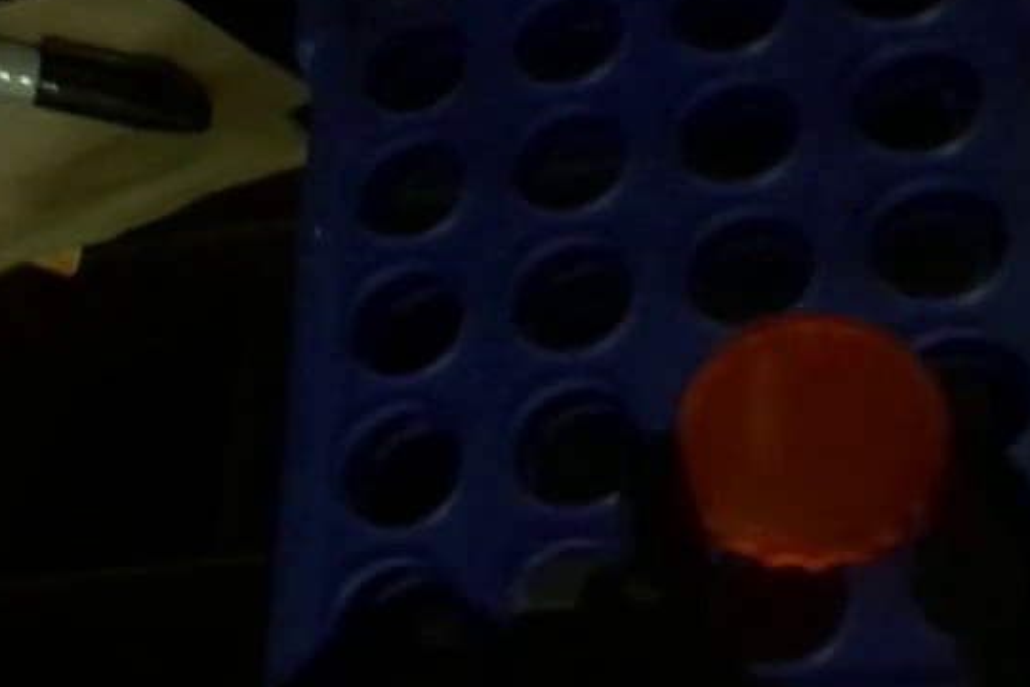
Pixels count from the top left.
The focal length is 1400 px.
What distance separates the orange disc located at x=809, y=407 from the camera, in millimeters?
159 millimeters from the camera.
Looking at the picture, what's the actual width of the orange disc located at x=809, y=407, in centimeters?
3.0 centimeters or so.
